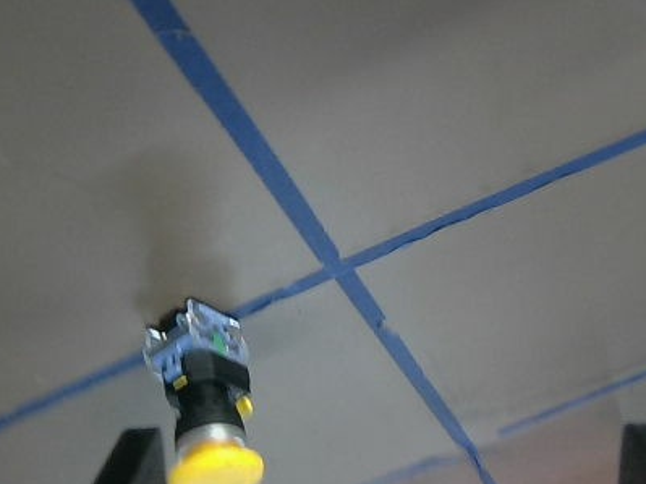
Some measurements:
Which is closer to where the photo was taken from, the spot at pixel (459, 175) or the spot at pixel (573, 245)? the spot at pixel (459, 175)
How far is the spot at pixel (481, 135) from me, looking through this camera? (in centimeters) roughly 28.3 cm
What is the direct line distance between the spot at pixel (83, 449) and the spot at pixel (80, 42)? (in centimeters) roughly 26.4 cm
What's the camera depth reading for the spot at pixel (86, 298)? (in centimeters) roughly 31.3 cm
i need the depth for the spot at pixel (224, 269)
(in centimeters) roughly 31.6 cm
